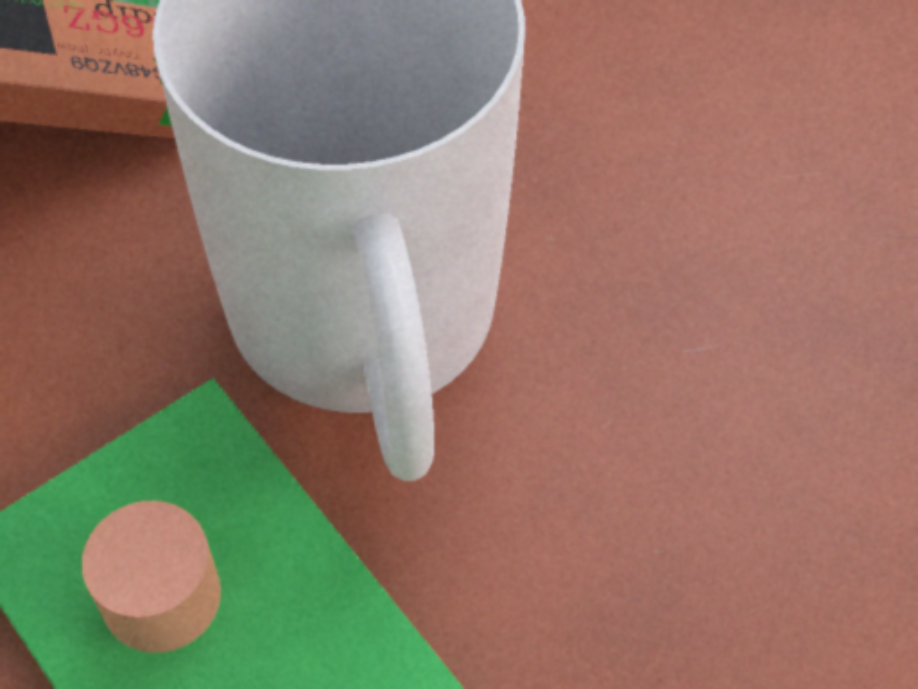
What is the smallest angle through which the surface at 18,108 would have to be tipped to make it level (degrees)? About 90°.
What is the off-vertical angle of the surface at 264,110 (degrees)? About 2°.
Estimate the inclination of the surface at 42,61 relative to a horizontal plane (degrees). About 28°.
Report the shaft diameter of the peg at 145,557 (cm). About 2.8 centimetres.
